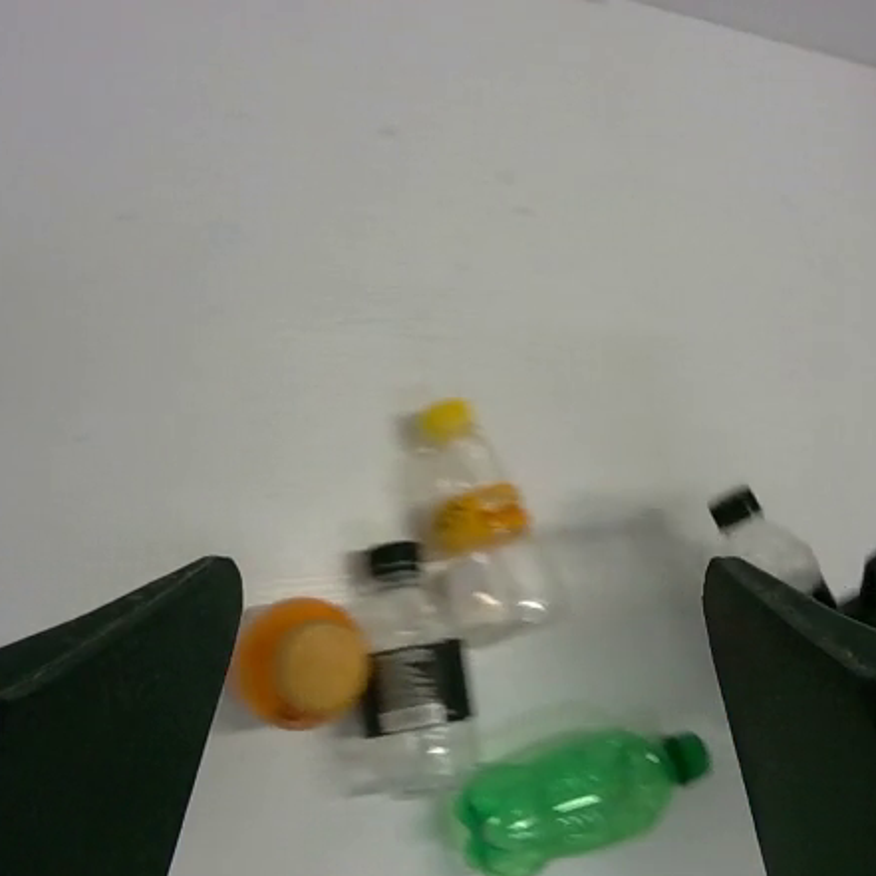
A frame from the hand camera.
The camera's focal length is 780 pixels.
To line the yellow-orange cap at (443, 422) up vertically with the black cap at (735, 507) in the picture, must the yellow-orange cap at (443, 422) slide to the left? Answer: No
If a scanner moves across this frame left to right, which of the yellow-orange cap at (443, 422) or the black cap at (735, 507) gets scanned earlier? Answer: The yellow-orange cap
